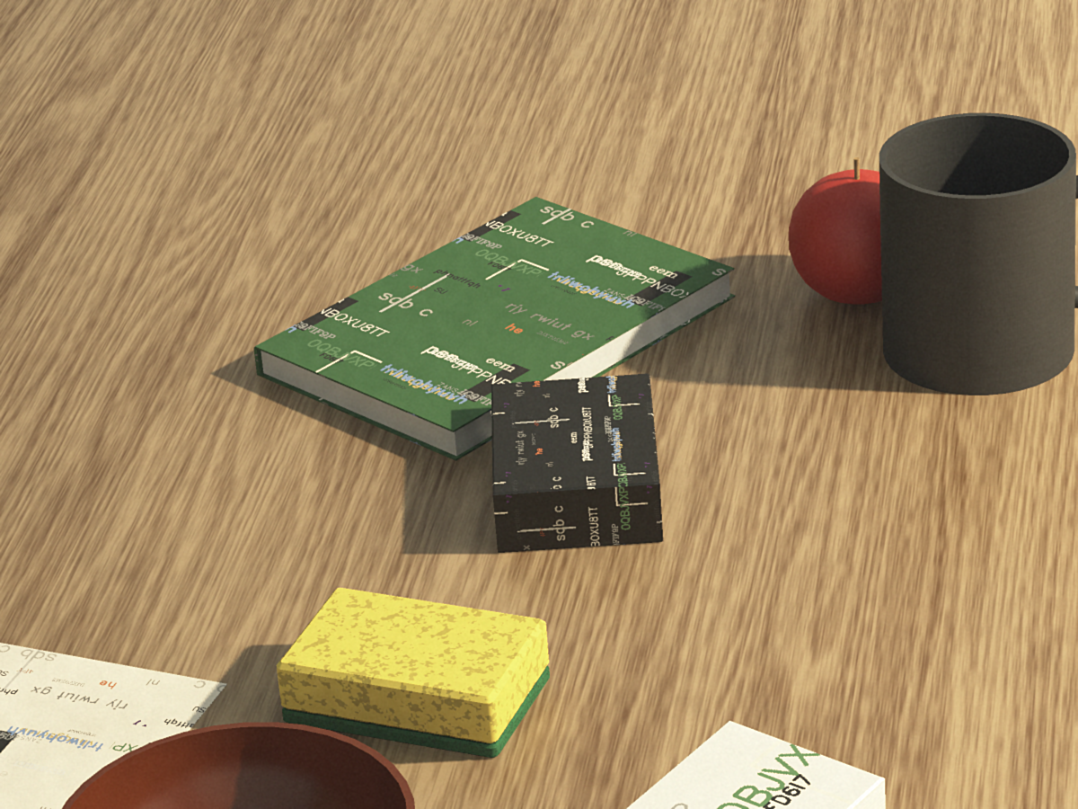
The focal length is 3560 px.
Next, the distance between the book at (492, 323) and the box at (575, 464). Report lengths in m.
0.16 metres
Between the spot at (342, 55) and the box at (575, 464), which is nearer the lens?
the box at (575, 464)
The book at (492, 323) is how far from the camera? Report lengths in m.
1.62 metres
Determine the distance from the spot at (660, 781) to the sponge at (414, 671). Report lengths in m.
0.18 metres
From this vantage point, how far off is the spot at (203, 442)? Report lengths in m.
1.57 metres
